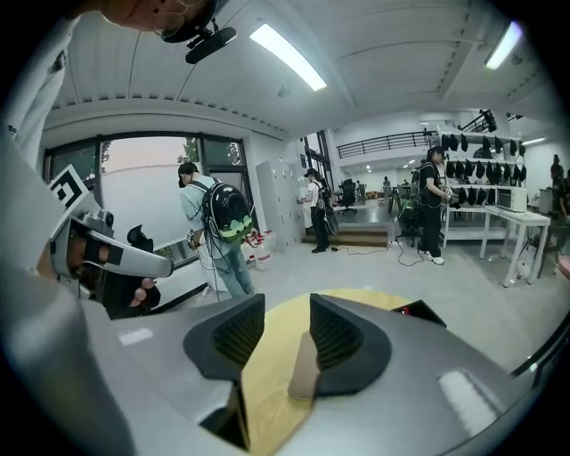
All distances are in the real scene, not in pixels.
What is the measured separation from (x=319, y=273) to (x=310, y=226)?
68.50 inches

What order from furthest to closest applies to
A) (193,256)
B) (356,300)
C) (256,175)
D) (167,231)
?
1. (256,175)
2. (193,256)
3. (167,231)
4. (356,300)

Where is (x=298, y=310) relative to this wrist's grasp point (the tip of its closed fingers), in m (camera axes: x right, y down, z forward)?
(0.055, 0.221, 0.299)

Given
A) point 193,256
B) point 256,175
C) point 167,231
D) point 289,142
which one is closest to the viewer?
point 167,231

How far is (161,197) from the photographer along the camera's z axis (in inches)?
63.50

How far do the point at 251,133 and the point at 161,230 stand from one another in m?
2.508

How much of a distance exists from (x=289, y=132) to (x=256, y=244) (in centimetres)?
308.7

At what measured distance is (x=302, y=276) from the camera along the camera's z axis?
1832 millimetres

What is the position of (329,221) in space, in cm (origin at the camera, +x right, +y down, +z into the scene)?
(81.7, -12.5, 238.3)

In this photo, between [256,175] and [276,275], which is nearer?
[276,275]

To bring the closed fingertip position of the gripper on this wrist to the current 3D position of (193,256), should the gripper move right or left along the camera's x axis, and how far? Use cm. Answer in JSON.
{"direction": "left", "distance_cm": 159.0}

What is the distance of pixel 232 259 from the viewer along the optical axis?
1.287m

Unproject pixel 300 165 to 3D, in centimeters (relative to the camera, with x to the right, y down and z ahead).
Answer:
(42.8, -166.9, 335.4)

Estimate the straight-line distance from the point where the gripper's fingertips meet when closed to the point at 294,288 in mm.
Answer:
1680

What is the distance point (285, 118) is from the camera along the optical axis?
251.7 centimetres

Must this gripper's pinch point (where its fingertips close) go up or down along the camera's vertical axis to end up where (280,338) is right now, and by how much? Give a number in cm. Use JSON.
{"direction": "down", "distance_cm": 25.4}

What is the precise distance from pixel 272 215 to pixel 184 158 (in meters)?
1.918

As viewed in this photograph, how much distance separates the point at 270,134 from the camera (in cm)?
280.3

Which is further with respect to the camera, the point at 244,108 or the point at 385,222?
the point at 385,222

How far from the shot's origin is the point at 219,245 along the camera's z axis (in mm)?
1076

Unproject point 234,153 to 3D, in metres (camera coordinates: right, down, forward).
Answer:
(-1.060, -1.592, 2.560)

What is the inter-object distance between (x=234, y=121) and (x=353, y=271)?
324.5 centimetres

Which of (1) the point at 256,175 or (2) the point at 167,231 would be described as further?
(1) the point at 256,175

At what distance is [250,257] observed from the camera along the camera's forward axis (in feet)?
7.831

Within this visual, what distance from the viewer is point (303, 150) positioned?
409.9 cm

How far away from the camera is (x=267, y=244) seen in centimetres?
226.4

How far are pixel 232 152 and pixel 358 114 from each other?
2.885 metres
